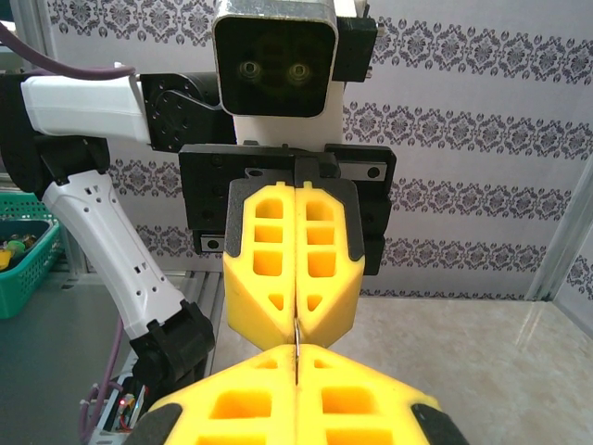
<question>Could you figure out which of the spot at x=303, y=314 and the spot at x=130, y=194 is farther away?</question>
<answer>spot at x=130, y=194</answer>
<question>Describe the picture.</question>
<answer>A black-and-white robot arm with yellow gripper fingers faces another pair of yellow fingers, with a green basket at the left and patterned wallpaper behind.</answer>
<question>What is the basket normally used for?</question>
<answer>Holding small items</answer>
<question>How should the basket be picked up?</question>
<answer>Grip its rim and keep it level</answer>
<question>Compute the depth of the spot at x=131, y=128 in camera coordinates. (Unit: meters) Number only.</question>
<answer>0.301</answer>
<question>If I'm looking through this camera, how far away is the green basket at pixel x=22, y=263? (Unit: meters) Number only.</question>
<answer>0.585</answer>
